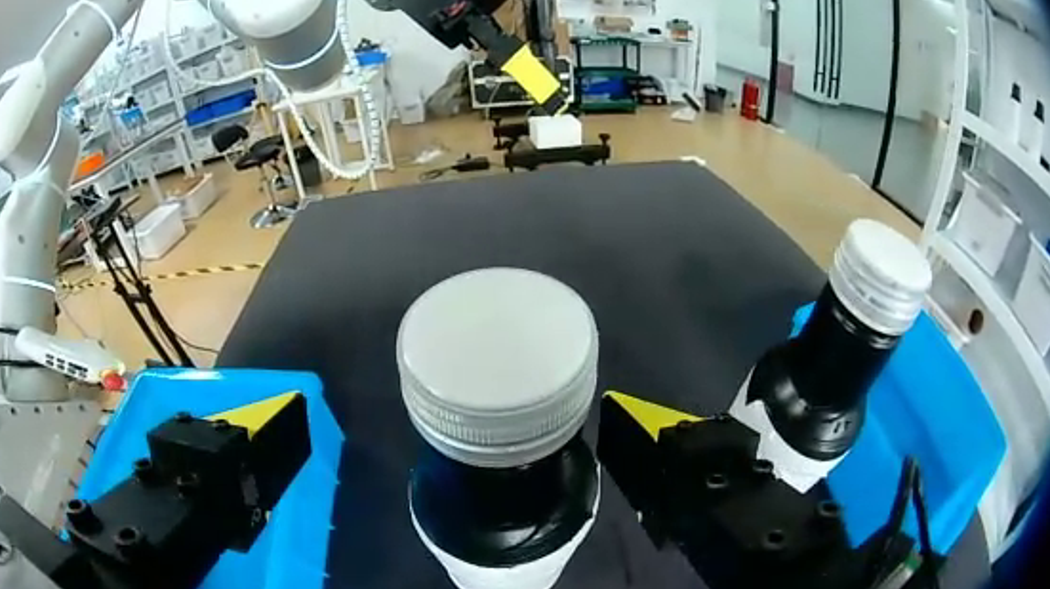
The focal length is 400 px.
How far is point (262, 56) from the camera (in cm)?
36.4
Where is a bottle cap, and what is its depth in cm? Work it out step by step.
Position in the image: (500, 342)
Opposite edges: (399, 367), (595, 367)
Size in the image = 595 − 399 = 196 px
Physical size ≈ 3.6 cm
Distance = focal length × physical size / size in the image = 400 × 3.6 / 196 = 7.3 cm
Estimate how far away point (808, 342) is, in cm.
10.5
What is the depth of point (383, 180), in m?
2.666
